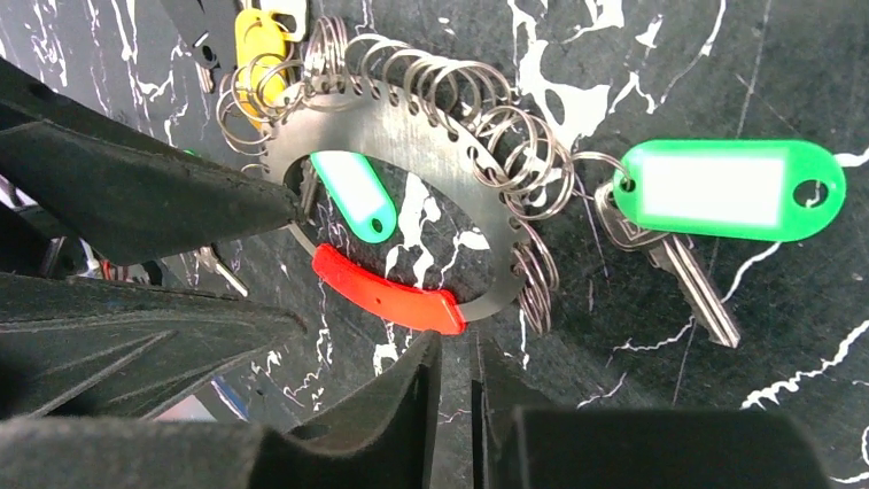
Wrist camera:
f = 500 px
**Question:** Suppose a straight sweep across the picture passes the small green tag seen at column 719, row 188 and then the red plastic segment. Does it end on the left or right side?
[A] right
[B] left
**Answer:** [B] left

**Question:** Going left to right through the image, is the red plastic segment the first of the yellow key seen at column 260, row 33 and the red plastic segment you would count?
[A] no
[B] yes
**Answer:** [A] no

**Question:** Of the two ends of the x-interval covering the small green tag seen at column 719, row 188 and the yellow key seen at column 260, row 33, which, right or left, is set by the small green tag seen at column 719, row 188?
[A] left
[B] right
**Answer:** [B] right

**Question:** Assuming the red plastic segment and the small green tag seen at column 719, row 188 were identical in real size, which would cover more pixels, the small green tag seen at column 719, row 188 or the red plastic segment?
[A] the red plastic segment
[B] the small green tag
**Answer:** [B] the small green tag

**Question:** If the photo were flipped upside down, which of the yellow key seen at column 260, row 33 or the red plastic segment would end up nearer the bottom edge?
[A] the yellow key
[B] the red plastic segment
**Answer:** [A] the yellow key

